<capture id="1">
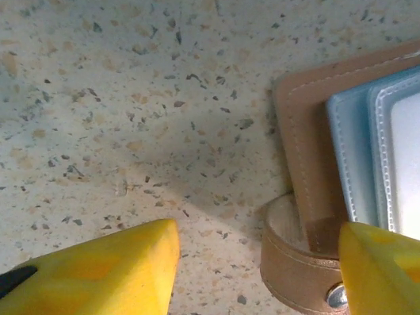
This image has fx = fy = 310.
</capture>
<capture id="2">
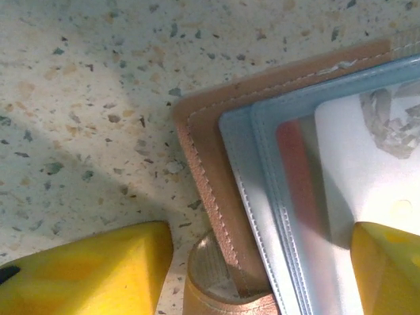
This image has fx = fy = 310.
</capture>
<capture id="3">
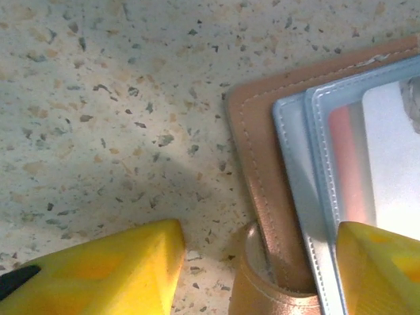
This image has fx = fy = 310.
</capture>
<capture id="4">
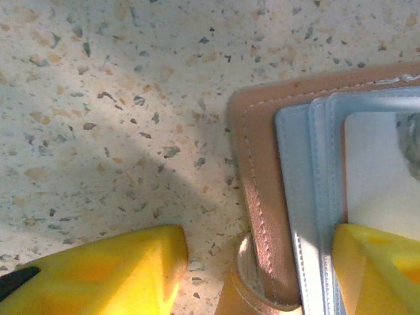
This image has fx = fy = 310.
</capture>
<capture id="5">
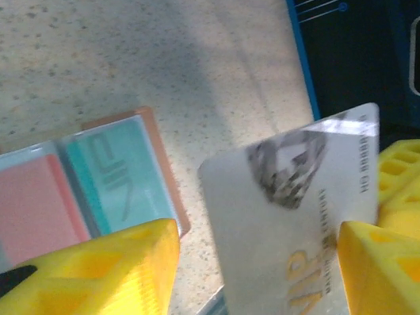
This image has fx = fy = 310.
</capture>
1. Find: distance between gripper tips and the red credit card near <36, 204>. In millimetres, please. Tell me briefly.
About 123 millimeters straight-line.
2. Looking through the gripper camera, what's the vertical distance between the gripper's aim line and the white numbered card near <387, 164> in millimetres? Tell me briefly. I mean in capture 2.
That's 25 millimeters up, gripper frame.
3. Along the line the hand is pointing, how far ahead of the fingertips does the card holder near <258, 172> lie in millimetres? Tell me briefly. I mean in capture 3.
6 millimeters from the fingertips.
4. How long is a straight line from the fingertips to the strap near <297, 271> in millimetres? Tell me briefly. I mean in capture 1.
Roughly 15 millimeters.
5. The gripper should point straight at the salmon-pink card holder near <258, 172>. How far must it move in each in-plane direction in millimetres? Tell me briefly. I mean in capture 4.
0 millimeters right and 24 millimeters up, then it's aligned.
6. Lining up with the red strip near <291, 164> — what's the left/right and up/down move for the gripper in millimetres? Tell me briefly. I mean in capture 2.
The offset is 9 millimeters right and 27 millimeters up.
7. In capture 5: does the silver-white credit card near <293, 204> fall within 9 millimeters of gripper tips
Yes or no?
no
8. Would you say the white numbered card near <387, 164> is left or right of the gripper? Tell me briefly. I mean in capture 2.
Should be right.
